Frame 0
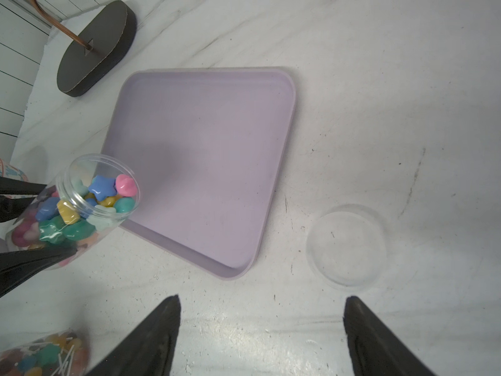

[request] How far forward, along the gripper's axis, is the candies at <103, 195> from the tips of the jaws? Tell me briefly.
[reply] Still 105 mm.
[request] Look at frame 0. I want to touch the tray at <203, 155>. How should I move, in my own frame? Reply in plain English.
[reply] 78 mm to the left, 1 mm up and 197 mm forward in the gripper frame.
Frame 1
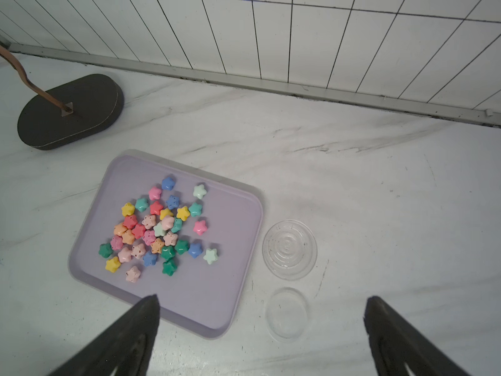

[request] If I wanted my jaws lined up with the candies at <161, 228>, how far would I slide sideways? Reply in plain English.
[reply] 175 mm to the left to line up with the candies at <161, 228>.
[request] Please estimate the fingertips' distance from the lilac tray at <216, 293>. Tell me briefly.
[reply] Approximately 283 mm.
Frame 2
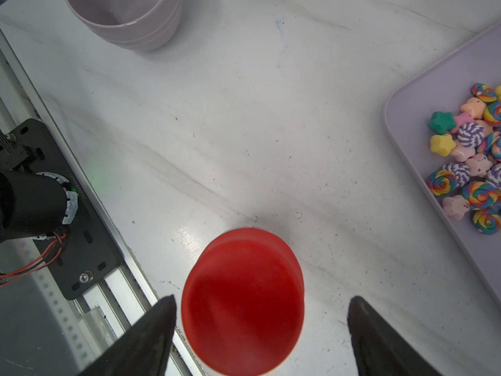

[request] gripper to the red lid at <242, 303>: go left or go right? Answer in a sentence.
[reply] I'd say left.
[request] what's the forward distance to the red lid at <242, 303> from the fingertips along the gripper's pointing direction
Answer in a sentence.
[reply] It's 8 mm.
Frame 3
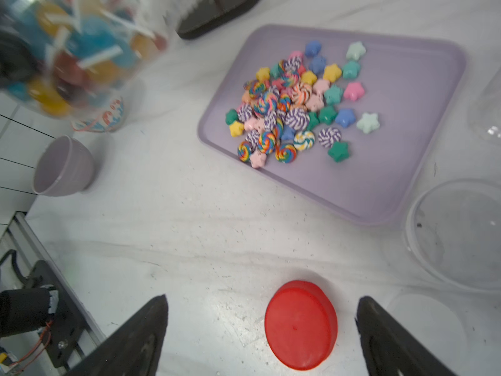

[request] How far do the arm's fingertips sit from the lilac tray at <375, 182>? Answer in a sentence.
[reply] Distance is 197 mm.
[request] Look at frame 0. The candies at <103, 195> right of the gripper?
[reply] Nope.
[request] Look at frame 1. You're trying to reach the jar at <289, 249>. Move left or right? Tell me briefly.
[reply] The jar at <289, 249>? right.
